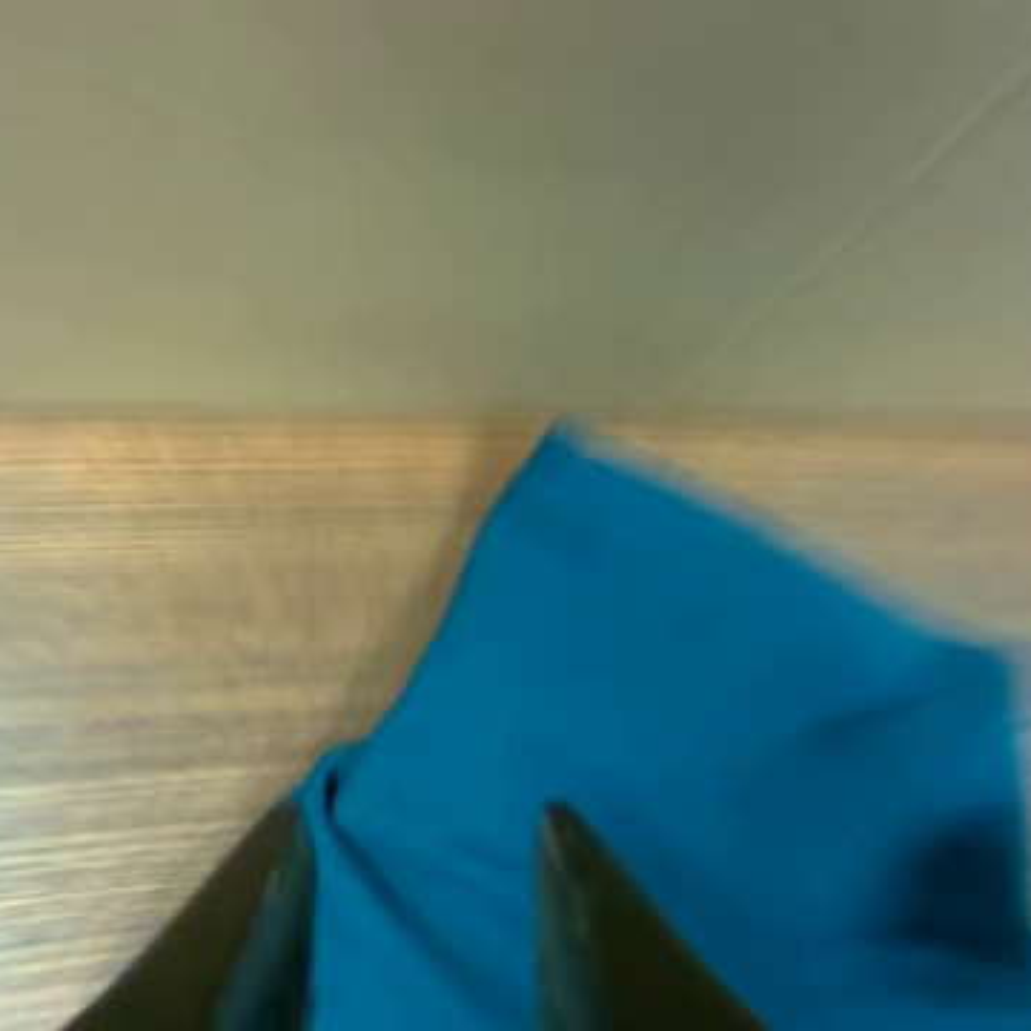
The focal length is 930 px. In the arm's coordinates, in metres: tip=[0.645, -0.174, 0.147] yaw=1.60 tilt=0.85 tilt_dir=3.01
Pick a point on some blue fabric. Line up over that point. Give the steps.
Blue fabric: at (662, 683)
Going straight down, the gripper lands at: (321, 870)
Error right in the picture ≈ 0.092 m
Error up in the picture ≈ 0.049 m
Picture right, in the arm's axes = (cos(yaw), sin(yaw)) = (cos(1.60), sin(1.60)) = (-0.029, 1.000)
Picture up, in the arm's axes = (-sin(yaw), cos(yaw)) = (-1.000, -0.029)
Move = error right × picture right + error up × picture up = 0.092 × (-0.029, 1.000) + 0.049 × (-1.000, -0.029) = (-0.052, 0.091) m
Goal = tip + move = (0.645, -0.174) + (-0.052, 0.091) = (0.593, -0.083) m
Distance to move = √((-0.052)² + 0.091²) = 0.105 m
Already lined up (within 0.02 m)? 0.105 ≥ 0.02, so no
